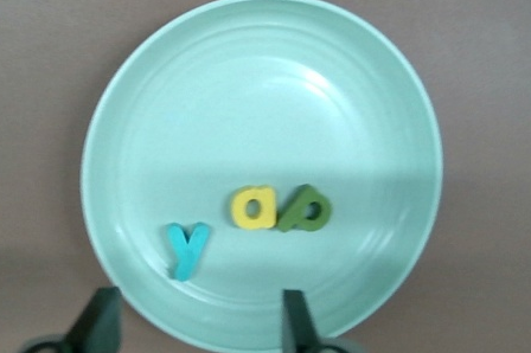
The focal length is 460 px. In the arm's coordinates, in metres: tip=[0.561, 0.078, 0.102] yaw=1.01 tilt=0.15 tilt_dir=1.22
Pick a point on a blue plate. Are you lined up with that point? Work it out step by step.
Blue plate: pixel (279, 91)
Where the gripper would land: (186, 238)
Error right in the image ≈ 0.054 m
Error up in the image ≈ 0.083 m
Image right, in the arm's axes = (cos(yaw), sin(yaw)) = (cos(1.01), sin(1.01)) = (0.532, 0.847)
Image up, in the arm's axes = (-sin(yaw), cos(yaw)) = (-0.847, 0.532)
Move = error right * image right + error up * image up = 0.054 * (0.532, 0.847) + 0.083 * (-0.847, 0.532) = (-0.042, 0.090) m
Goal = tip + move = (0.561, 0.078) + (-0.042, 0.090) = (0.519, 0.168) m
Distance to move = sqrt((-0.042)^2 + 0.090^2) = 0.099 m
Lined up (within 0.02 m)? 0.099 >= 0.02, so no
